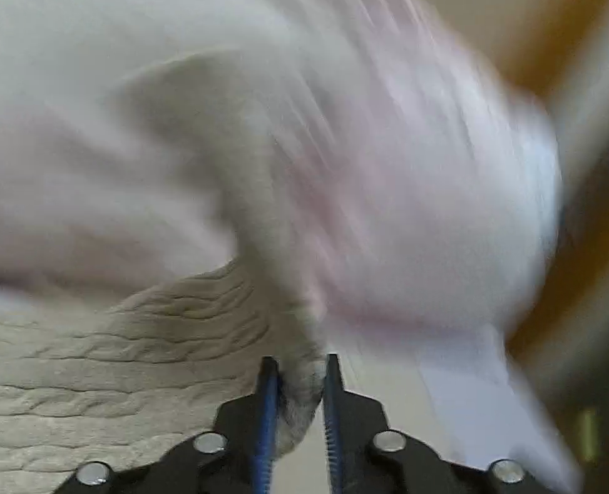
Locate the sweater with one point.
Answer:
[301,402]

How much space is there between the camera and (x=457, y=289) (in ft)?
1.560

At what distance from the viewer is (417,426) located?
0.329 meters

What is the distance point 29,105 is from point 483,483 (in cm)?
29.1

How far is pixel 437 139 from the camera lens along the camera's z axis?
382mm

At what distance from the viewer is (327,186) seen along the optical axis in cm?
36.5

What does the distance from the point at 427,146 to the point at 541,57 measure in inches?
14.32

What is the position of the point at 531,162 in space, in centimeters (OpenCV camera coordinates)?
(28.6, -11.2, 42.4)

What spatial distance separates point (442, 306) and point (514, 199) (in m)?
0.168

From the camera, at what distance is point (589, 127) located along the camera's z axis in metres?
0.622

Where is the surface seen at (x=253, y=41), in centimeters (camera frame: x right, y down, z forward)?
(-3.8, -15.7, 26.4)

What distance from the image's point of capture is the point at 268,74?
0.280m

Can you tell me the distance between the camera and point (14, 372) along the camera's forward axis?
0.503 ft

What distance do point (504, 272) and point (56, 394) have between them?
526mm

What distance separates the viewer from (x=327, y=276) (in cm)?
40.0

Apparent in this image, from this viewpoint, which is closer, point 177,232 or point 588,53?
point 177,232

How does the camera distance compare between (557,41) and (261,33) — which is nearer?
(261,33)

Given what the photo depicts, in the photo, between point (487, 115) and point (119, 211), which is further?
point (487, 115)
